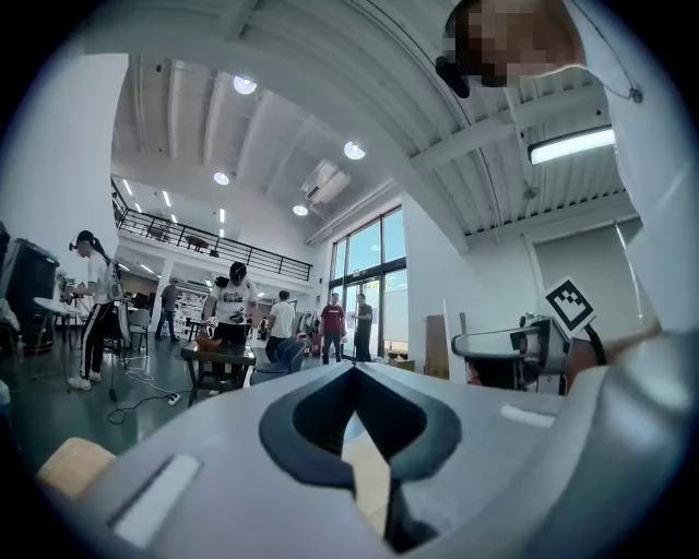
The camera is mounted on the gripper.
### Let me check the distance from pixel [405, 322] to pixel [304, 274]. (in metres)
4.547 metres

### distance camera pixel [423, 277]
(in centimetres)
316.0 centimetres

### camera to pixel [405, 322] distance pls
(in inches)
141.4 inches

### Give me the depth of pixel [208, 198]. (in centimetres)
446.1 centimetres

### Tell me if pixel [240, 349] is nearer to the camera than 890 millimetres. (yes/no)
no

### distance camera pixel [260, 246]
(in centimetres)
565.6 centimetres

